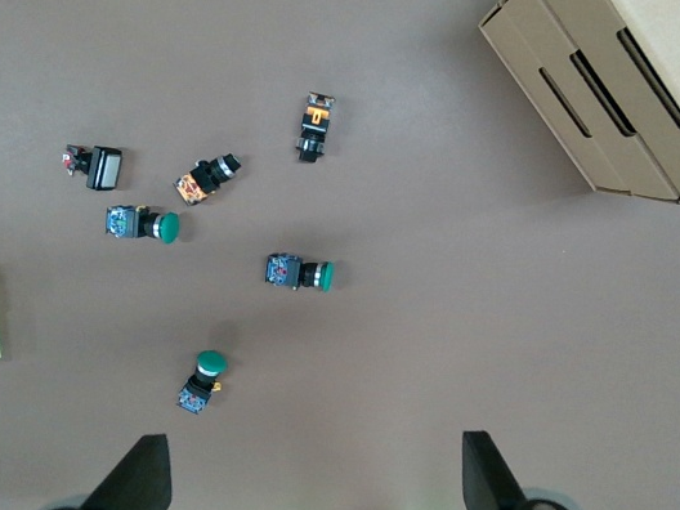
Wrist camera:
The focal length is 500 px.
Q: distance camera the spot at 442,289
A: In this image, the depth of the spot at 442,289 is roughly 0.625 m.
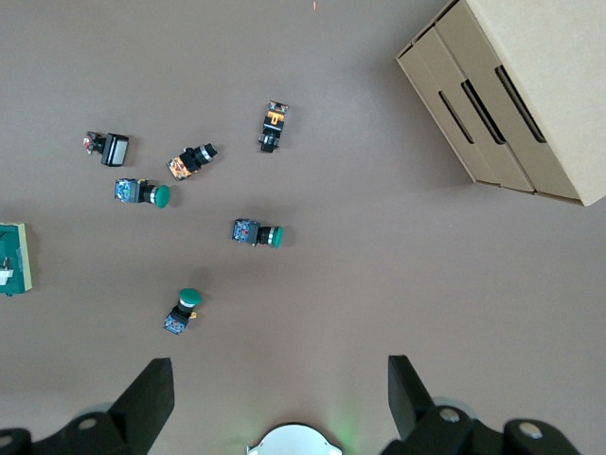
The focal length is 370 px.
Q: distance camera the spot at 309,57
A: In this image, the depth of the spot at 309,57 is roughly 0.565 m.
